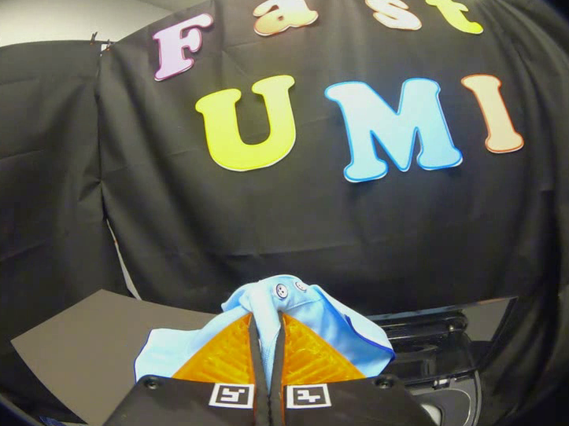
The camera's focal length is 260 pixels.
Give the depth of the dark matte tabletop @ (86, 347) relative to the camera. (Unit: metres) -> ~0.249 meters.
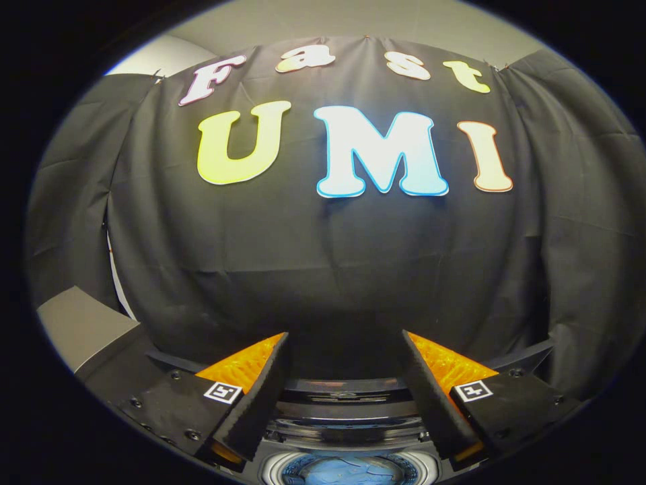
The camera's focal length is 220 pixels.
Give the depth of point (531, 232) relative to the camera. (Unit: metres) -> ~0.505 meters.
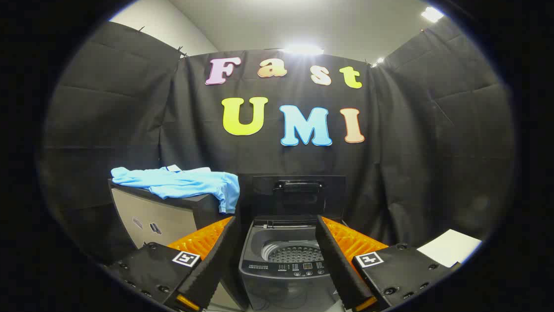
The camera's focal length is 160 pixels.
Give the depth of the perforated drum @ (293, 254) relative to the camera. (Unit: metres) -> ~0.472 meters.
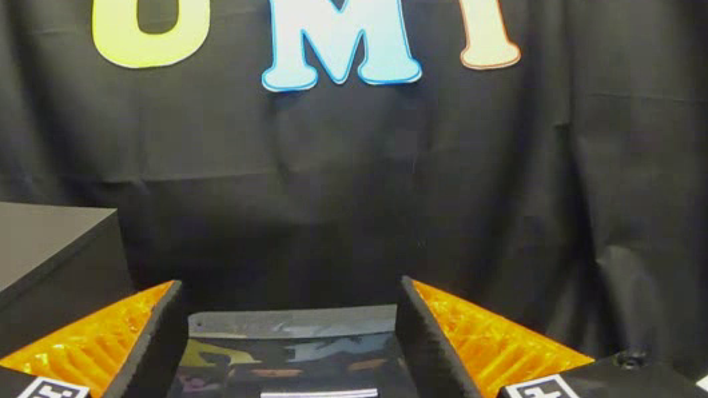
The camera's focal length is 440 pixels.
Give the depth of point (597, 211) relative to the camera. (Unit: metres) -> ~0.902 meters.
